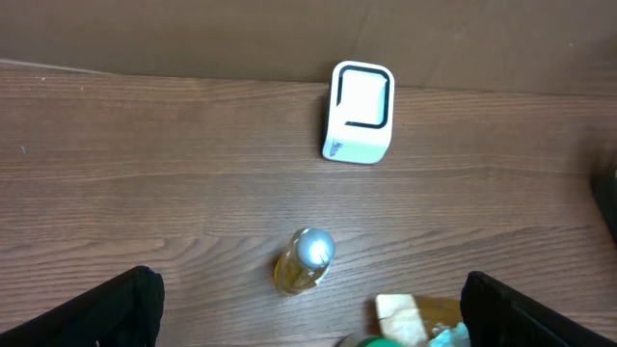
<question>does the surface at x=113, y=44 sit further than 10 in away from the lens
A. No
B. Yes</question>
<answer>B.</answer>
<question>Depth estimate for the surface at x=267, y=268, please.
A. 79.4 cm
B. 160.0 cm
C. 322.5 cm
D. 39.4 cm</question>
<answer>D.</answer>
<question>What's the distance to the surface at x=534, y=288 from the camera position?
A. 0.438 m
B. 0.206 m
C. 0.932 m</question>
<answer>A.</answer>
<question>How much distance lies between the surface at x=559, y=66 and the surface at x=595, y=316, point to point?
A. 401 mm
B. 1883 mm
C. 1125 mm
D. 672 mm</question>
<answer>A.</answer>
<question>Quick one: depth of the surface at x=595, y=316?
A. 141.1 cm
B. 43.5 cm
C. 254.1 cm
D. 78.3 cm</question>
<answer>B.</answer>
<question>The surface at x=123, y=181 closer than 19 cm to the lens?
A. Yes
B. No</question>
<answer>B.</answer>
